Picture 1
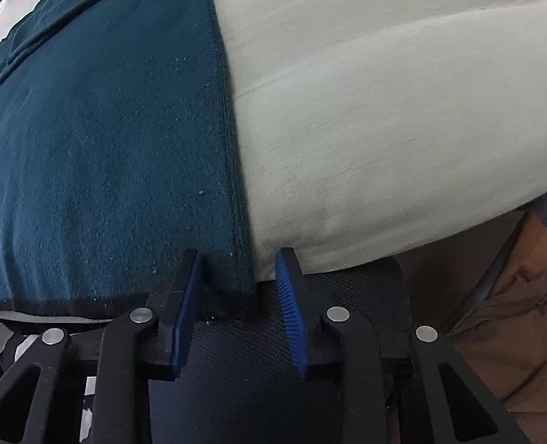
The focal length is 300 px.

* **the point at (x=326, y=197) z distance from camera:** 13.9 centimetres
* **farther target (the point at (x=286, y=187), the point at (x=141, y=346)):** The point at (x=286, y=187)
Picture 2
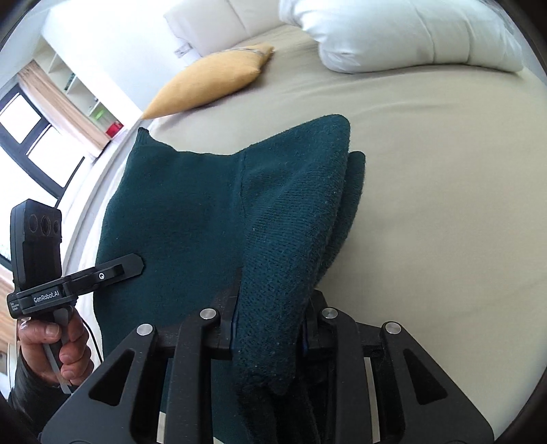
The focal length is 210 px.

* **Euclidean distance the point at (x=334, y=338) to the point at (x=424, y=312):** 12.2 centimetres
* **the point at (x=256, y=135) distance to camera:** 33.8 centimetres
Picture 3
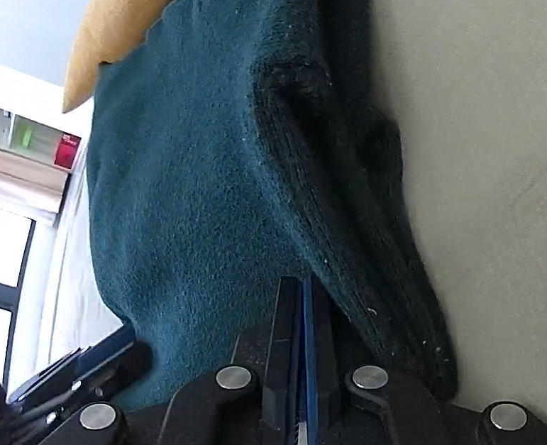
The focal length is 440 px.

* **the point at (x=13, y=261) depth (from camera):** 245.4 centimetres
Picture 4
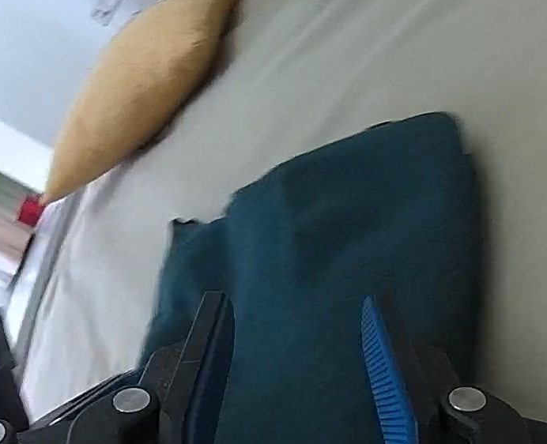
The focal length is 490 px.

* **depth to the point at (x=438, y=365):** 8.7 centimetres
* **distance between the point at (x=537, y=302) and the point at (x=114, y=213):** 61.6 centimetres
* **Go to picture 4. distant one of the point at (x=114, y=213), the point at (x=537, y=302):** The point at (x=114, y=213)
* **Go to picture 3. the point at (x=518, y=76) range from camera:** 8.2 centimetres
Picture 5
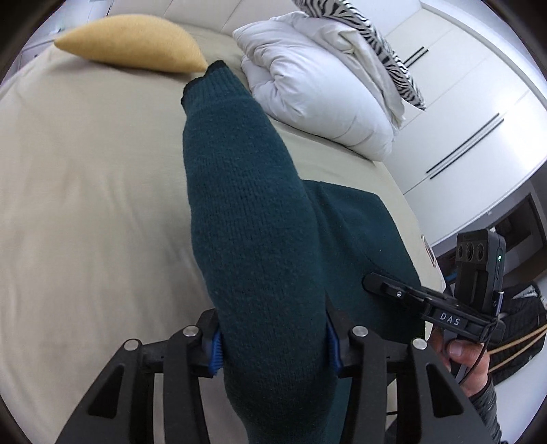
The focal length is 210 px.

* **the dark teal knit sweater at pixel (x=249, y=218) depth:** 7.8 centimetres
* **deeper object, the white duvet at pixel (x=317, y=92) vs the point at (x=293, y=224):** The white duvet at pixel (x=317, y=92)
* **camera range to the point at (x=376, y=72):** 41.7 centimetres
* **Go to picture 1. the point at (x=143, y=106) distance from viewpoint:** 18.4 centimetres
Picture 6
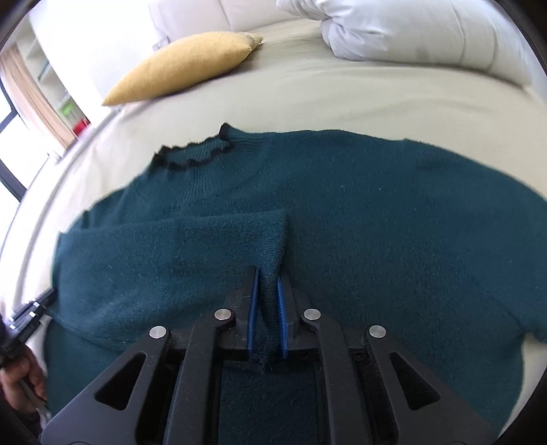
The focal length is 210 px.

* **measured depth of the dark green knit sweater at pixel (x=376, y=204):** 12.1 centimetres
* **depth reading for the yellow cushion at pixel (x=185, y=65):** 33.5 centimetres
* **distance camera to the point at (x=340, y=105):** 18.7 centimetres
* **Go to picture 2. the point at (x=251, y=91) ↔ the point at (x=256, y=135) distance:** 22.0 centimetres
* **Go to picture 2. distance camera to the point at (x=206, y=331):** 7.0 centimetres
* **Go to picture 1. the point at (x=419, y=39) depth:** 13.8 centimetres
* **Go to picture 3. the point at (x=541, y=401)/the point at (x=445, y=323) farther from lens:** The point at (x=445, y=323)
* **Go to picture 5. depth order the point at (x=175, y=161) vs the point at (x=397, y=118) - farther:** The point at (x=397, y=118)
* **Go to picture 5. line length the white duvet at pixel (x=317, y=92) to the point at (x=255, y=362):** 52.0 centimetres
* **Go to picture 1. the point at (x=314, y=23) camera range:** 16.0 centimetres
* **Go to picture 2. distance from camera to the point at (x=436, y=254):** 13.6 centimetres
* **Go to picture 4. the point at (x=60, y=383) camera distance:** 53.3 centimetres
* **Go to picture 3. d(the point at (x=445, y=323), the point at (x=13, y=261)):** 294.1 centimetres
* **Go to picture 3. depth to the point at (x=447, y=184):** 9.7 centimetres
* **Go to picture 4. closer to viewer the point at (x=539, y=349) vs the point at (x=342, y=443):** The point at (x=539, y=349)
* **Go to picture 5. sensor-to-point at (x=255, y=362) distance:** 7.0 centimetres
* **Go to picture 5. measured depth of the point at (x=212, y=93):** 8.7 centimetres
